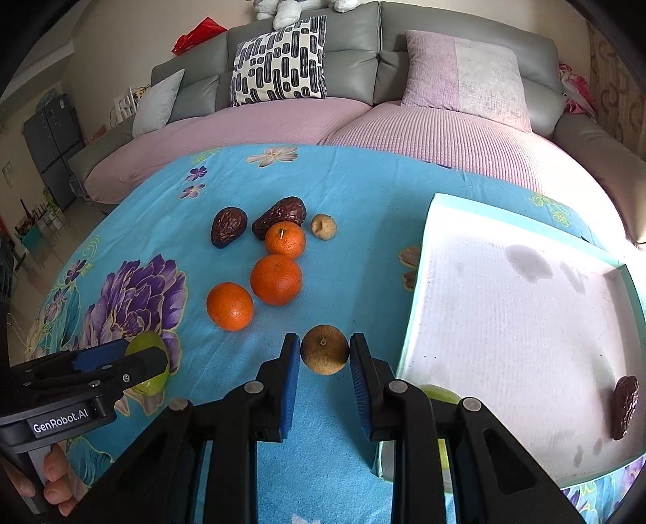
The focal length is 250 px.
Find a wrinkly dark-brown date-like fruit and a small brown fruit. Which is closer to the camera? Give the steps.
Wrinkly dark-brown date-like fruit: pixel (288, 210), depth ≈ 22.3 cm
Small brown fruit: pixel (324, 346), depth ≈ 11.7 cm
Comparison: 11.7 < 22.3
Answer: small brown fruit
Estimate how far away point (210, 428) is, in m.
0.06
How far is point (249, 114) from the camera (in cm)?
61.4
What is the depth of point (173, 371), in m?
0.15
